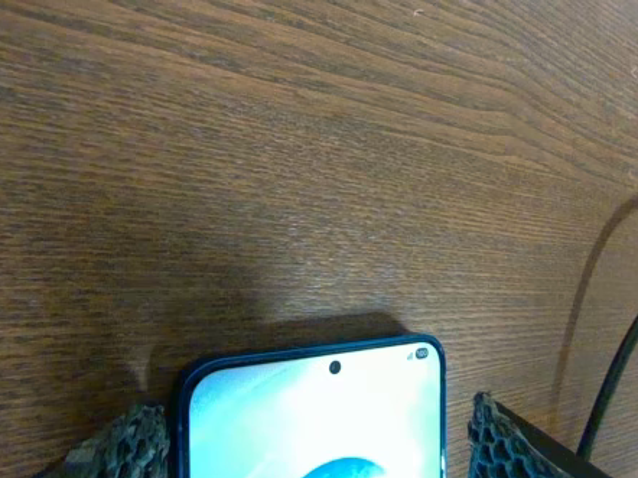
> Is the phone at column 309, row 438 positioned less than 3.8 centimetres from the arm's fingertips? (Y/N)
Y
